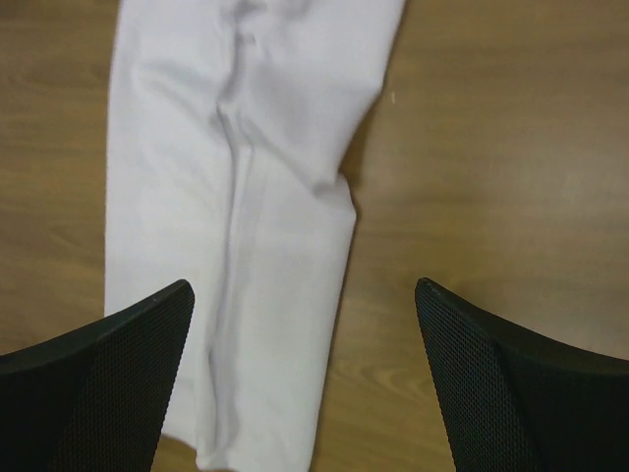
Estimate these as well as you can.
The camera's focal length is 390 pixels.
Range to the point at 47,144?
36.7 centimetres
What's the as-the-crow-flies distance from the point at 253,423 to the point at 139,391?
23.0 centimetres
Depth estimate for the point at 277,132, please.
27.7 centimetres
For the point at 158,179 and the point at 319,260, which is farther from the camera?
The point at 158,179
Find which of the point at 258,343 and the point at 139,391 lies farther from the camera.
The point at 258,343
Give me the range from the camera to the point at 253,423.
30.8 centimetres
